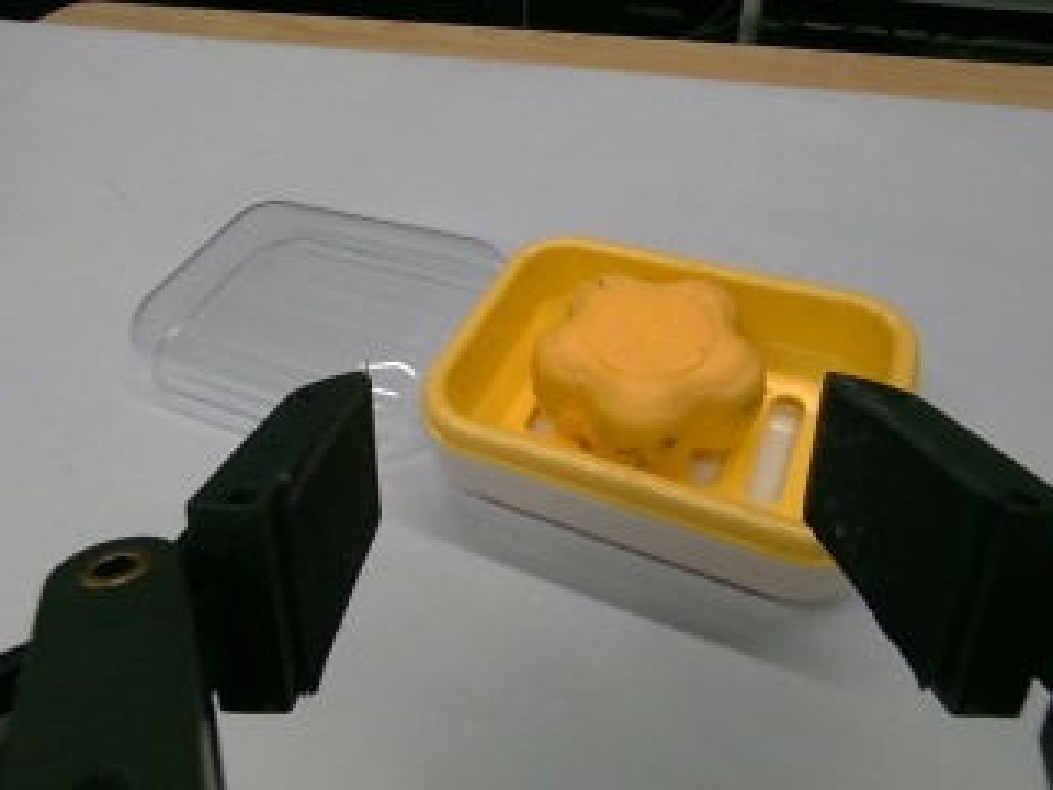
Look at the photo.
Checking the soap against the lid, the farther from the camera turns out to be the lid.
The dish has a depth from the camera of two hundred fifteen millimetres.
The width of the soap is sixty-two millimetres.
